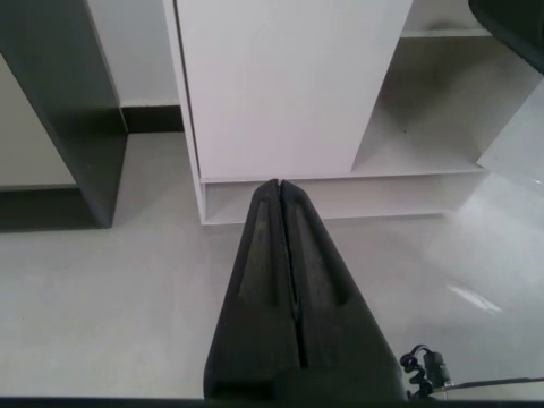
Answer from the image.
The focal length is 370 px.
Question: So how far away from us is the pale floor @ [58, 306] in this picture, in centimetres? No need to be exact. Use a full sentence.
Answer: The distance from the camera to the pale floor @ [58, 306] is 56 centimeters.

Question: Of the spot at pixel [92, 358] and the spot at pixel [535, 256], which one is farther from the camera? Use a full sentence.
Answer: From the camera's viewpoint, the farther of the spot at pixel [535, 256] and the spot at pixel [92, 358] is the spot at pixel [535, 256].

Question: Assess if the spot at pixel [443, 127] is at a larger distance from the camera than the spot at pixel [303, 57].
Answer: yep

